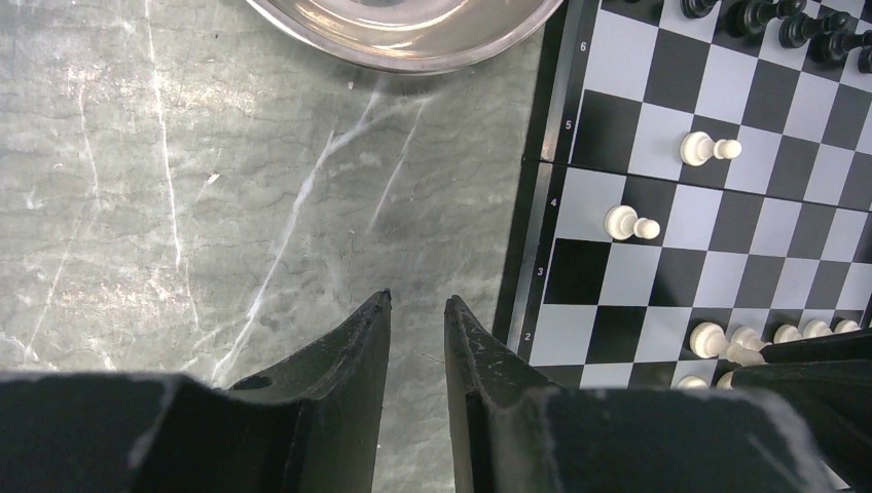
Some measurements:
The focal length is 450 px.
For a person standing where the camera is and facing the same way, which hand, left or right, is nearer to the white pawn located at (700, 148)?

Right.

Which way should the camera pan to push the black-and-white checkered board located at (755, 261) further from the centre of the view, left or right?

Left.

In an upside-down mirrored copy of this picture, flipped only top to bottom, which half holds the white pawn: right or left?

Right.

